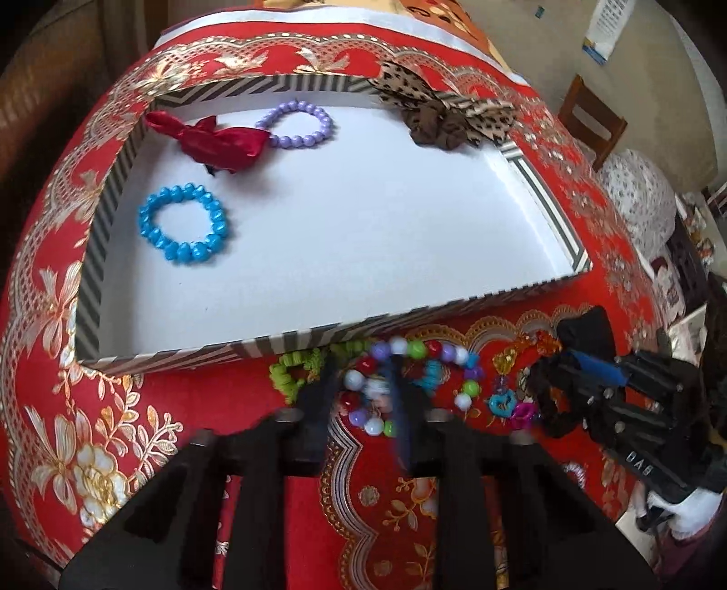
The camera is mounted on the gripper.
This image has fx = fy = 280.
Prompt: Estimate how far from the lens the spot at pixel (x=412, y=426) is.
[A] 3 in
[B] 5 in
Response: A

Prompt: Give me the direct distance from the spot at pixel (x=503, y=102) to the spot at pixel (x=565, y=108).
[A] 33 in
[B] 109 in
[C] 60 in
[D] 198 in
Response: A

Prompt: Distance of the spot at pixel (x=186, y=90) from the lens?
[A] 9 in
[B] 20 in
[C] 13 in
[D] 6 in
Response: D

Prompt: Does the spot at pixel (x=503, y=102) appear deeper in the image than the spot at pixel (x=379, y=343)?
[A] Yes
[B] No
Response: A

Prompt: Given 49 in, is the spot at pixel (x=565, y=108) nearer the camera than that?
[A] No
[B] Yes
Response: B

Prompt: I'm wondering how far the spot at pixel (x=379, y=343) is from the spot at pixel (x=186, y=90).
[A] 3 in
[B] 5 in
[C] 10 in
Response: C

